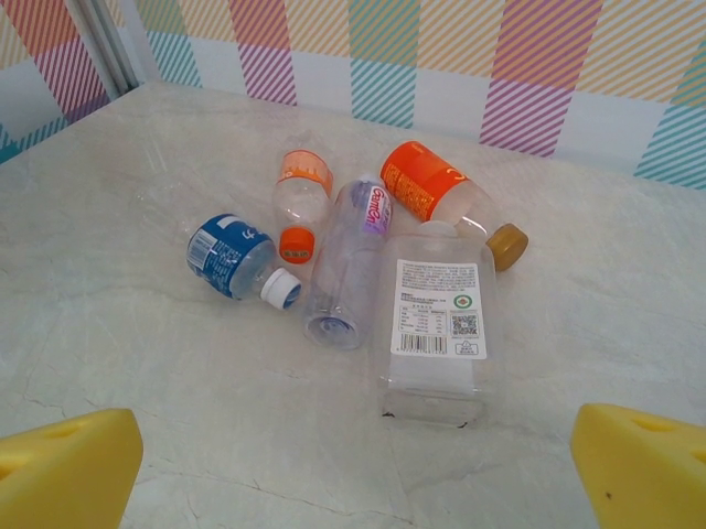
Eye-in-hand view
Prompt: Were the small orange-capped bottle located at <302, 190> and the orange-labelled bottle located at <430, 187> swapped, would the camera then see the orange-labelled bottle located at <430, 187> to the right or left of the small orange-capped bottle located at <302, 190>? Return JSON.
Response: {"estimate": "left"}

Prompt: From this camera angle, which side of the orange-labelled bottle located at <430, 187> should you avoid searching to find the blue-labelled bottle located at <234, 256>: right or left? Return JSON.
Response: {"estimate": "right"}

Prompt: If the image centre were the origin and the x-axis pointed right, would the amber cap located at <509, 243>'s x value be positive or negative? Return JSON.
Response: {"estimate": "positive"}

Prompt: A person facing toward the camera: which side of the amber cap located at <509, 243> is the small orange-capped bottle located at <302, 190> on for them, right or left? Return JSON.
Response: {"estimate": "right"}

